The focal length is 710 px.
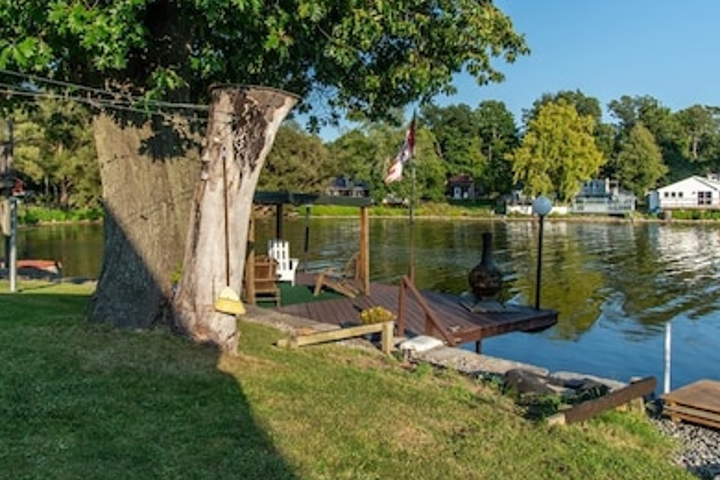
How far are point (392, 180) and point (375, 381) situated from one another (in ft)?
22.6

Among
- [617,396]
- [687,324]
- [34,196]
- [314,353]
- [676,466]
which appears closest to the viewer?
[676,466]

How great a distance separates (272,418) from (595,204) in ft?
223

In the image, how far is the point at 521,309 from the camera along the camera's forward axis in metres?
14.4

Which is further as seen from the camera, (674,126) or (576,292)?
(674,126)

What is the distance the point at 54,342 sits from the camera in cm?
684

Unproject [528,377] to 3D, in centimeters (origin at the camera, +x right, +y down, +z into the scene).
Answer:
(185, 150, 796)

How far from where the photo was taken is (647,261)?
3150 cm

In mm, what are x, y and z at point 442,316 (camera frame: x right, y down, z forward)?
(1509, 1400, 13263)

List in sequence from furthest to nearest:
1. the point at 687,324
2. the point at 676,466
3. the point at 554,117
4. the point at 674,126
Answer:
the point at 674,126, the point at 554,117, the point at 687,324, the point at 676,466

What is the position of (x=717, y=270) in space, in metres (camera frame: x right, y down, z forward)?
(13.88, 1.16, 28.04)

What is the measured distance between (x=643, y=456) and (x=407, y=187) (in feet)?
204

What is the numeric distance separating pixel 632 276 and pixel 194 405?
79.1 feet

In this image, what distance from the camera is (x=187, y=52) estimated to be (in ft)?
24.7

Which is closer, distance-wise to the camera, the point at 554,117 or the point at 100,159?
the point at 100,159

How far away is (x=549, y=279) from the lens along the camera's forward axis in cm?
2596

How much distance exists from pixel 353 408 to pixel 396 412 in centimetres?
36

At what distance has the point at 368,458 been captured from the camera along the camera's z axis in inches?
191

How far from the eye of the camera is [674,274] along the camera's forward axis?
27.2m

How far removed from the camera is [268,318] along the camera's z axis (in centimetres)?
1120

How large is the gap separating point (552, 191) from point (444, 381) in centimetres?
6184

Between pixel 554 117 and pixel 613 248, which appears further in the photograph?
pixel 554 117

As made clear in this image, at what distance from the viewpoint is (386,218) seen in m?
64.7
